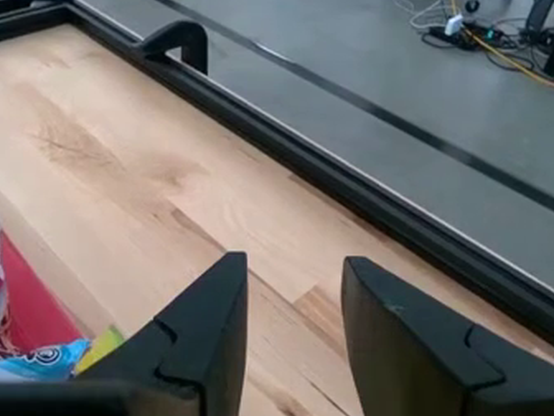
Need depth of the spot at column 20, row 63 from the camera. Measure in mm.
About 517 millimetres.
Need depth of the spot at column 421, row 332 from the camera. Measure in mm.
About 73 millimetres.
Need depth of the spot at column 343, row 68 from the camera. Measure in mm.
About 2509 millimetres.
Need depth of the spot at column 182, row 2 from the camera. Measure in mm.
About 2910 millimetres.
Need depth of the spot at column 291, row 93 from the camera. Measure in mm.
About 2296 millimetres.
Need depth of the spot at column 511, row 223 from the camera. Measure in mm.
About 1795 millimetres.
